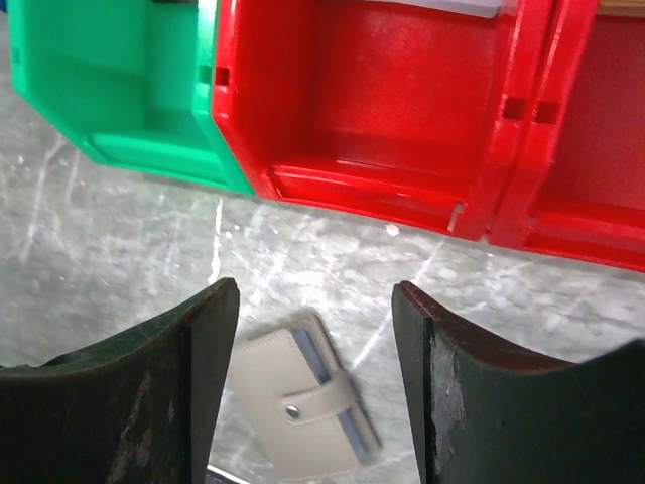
Judging by the photo, are the gripper fingertips left of the green tray @ (x=117, y=71) or right of it?
right
For the card holder @ (x=294, y=410) to reach the green tray @ (x=117, y=71), which vertical direction in the image does it need to move?
up
If the gripper moves right, does it get farther from the card holder @ (x=294, y=410)?
yep
Looking at this image, if the gripper moves 10 in forward, will the fingertips stop short of the green tray @ (x=117, y=71)?
nope
